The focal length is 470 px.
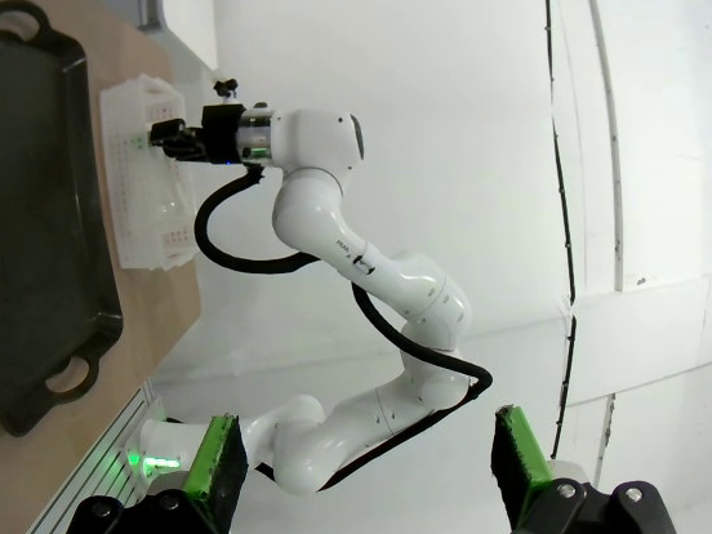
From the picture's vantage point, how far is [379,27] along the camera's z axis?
1.316 m

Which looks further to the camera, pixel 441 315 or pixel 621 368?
pixel 621 368

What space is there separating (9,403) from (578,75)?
1691 mm

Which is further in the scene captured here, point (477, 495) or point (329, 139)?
point (477, 495)

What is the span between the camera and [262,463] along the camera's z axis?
0.920 m

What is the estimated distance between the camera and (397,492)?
1726 millimetres

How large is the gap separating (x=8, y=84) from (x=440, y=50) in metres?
1.261

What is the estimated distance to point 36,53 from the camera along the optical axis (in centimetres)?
40.5

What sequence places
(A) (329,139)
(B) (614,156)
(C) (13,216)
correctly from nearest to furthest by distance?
(C) (13,216) < (A) (329,139) < (B) (614,156)

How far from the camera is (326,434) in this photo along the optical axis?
2.791 ft

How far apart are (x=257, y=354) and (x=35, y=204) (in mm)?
1232

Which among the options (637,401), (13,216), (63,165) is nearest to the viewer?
(13,216)

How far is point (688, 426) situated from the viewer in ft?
5.859

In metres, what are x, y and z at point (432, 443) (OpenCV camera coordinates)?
(0.292, 0.666, 1.673)

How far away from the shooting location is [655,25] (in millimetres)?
1339

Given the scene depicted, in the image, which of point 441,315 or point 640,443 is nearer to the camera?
point 441,315

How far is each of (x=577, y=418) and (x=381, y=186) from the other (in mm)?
1229

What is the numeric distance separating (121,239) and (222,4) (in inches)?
40.09

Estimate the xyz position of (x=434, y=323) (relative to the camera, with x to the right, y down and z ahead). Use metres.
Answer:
(0.118, 0.084, 0.694)

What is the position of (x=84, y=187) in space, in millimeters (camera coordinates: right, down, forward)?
(-338, -101, 510)

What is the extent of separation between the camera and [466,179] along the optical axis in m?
1.448

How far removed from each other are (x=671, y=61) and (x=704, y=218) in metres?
0.645

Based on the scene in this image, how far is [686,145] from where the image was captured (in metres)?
1.452
